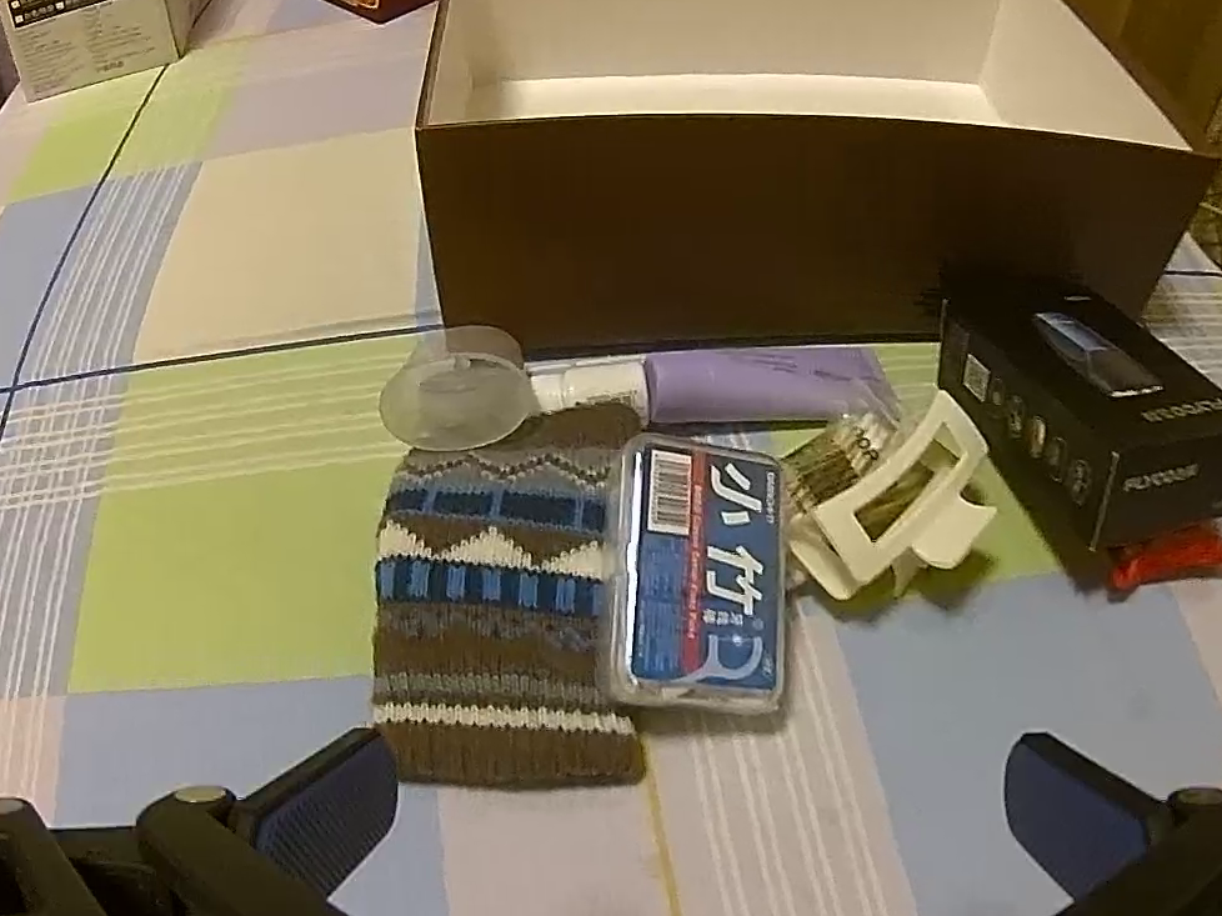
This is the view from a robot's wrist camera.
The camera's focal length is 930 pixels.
To reach the knitted pouch starting at the purple tube, which would be the wrong way to move in the image, left or right?
A) right
B) left
A
If a text caption were centered exactly between the purple tube and the knitted pouch, on which side of the caption would the purple tube be: left or right?
A) right
B) left
A
